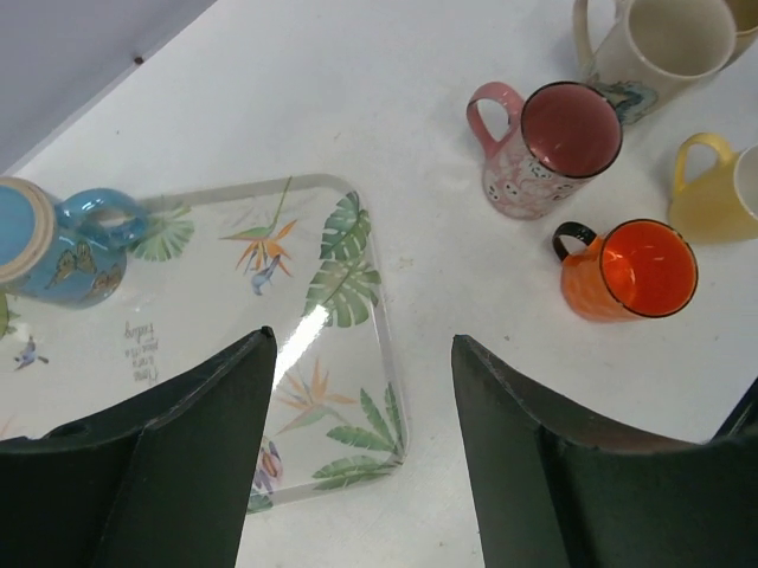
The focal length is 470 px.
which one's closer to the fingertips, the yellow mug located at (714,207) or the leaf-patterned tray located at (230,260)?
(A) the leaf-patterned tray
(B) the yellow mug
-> (A)
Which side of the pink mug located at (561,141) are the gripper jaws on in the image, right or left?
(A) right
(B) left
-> (B)
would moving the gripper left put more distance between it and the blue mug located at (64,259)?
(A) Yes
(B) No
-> (B)
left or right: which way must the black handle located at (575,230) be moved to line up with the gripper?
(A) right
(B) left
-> (B)
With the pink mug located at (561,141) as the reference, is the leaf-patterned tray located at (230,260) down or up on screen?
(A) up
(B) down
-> (B)
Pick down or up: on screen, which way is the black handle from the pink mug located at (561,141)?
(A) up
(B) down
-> (B)
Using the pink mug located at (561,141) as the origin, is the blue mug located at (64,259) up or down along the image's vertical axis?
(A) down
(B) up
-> (A)
